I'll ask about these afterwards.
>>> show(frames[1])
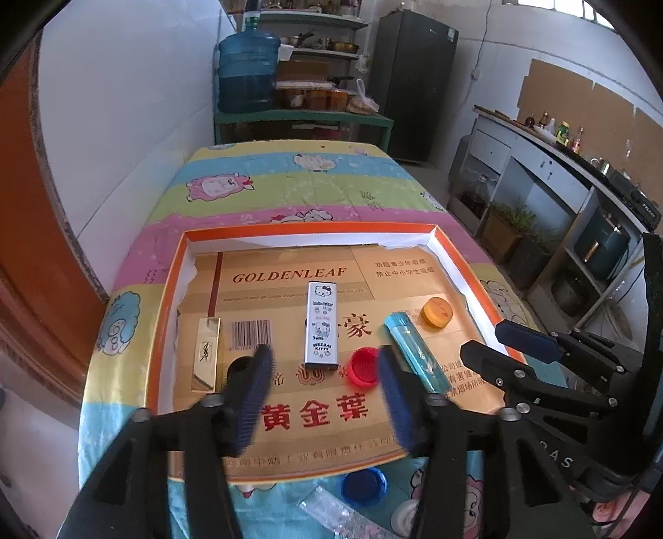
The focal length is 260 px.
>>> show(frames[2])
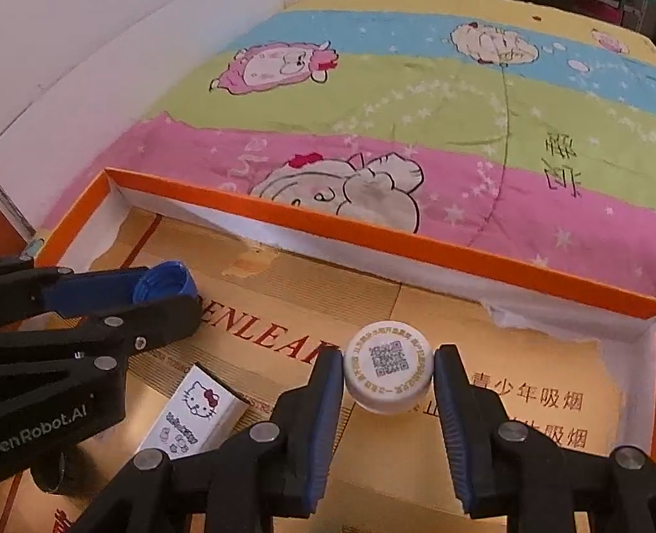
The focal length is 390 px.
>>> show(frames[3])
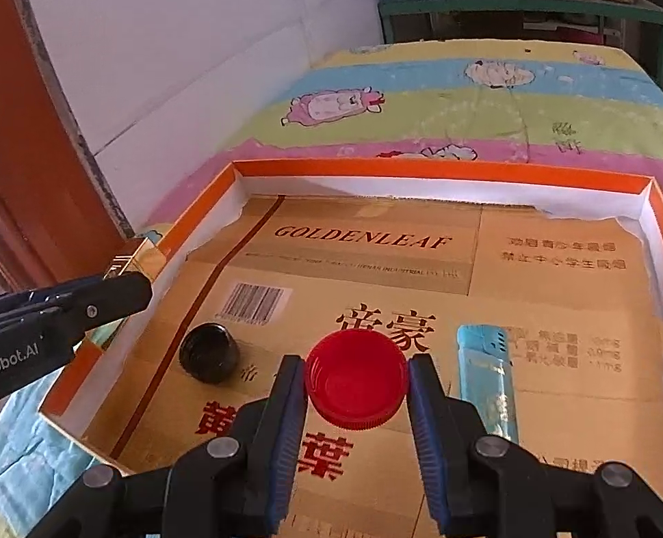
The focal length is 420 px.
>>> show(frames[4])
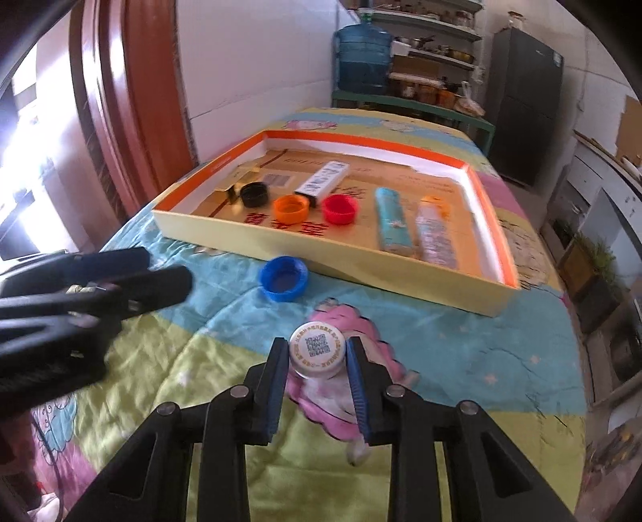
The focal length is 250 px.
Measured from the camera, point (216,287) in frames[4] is 165 mm away.
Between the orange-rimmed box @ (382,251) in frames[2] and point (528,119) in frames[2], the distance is 164 mm.
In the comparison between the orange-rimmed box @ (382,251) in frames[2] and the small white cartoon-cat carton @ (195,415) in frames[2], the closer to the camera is the small white cartoon-cat carton.
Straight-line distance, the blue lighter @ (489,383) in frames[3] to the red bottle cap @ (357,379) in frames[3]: 68 mm.
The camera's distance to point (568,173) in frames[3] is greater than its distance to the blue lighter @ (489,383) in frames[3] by 64 mm.
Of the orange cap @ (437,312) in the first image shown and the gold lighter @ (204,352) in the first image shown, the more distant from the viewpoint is the orange cap.
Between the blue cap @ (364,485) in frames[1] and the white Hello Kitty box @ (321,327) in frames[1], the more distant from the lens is the white Hello Kitty box.
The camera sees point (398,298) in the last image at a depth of 158 mm.
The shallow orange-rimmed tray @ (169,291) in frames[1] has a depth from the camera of 190 mm.
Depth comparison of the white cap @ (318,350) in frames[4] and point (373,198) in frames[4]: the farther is point (373,198) in frames[4].
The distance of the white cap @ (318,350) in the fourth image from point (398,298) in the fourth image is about 70 mm.
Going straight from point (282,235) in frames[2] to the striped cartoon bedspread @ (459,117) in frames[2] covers 148 mm.
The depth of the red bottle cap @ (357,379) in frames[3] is 121 mm.
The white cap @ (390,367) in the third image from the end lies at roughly 120 mm from the camera.
